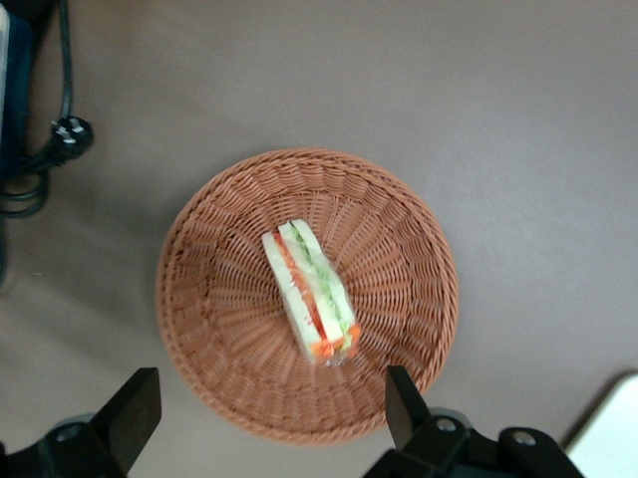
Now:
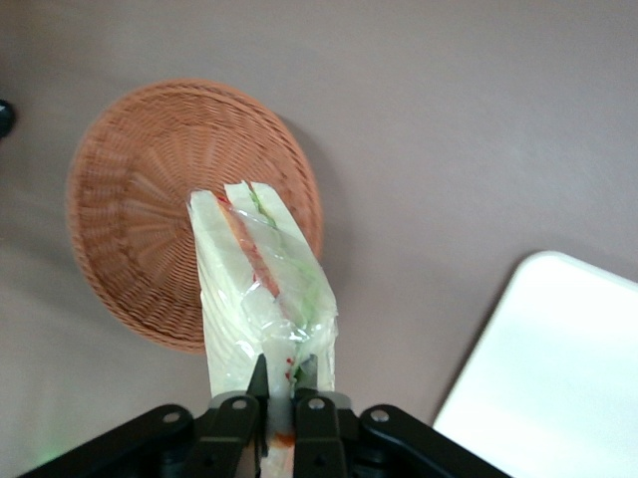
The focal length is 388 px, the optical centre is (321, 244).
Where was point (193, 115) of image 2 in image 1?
[324, 184]
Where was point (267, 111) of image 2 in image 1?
[424, 204]
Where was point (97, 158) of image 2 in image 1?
[205, 214]
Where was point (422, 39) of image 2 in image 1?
[568, 155]
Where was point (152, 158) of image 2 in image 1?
[260, 219]
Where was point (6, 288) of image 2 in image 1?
[29, 332]
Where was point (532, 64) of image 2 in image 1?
out of view
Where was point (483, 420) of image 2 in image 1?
out of view
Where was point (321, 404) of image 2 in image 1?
on the gripper
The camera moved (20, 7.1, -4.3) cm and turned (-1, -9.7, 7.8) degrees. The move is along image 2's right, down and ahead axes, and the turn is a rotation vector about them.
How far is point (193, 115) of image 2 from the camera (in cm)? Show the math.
Match in image 1: (324, 184)
Lens distortion: small
Corrected for the turn = (324, 184) rotated by (1, 9.7, -7.8) degrees = (381, 172)
Disparity in x = 381 - 193 = 188 px
Pixels from centre = 381 - 321 = 60 px
Depth = (focal length * move right - pixels from centre * move ahead) / disparity = (388 * 20 - 60 * (-4.3)) / 188 = (7760 - (-258)) / 188 = 8018 / 188 = 42.6 cm
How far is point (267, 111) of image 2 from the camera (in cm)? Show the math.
Match in image 1: (424, 204)
Lens distortion: small
Corrected for the turn = (424, 204) rotated by (1, 9.7, -7.8) degrees = (491, 175)
Disparity in x = 491 - 267 = 224 px
Pixels from centre = 491 - 321 = 170 px
Depth = (focal length * move right - pixels from centre * move ahead) / disparity = (388 * 20 - 170 * (-4.3)) / 224 = (7760 - (-731)) / 224 = 8491 / 224 = 37.9 cm
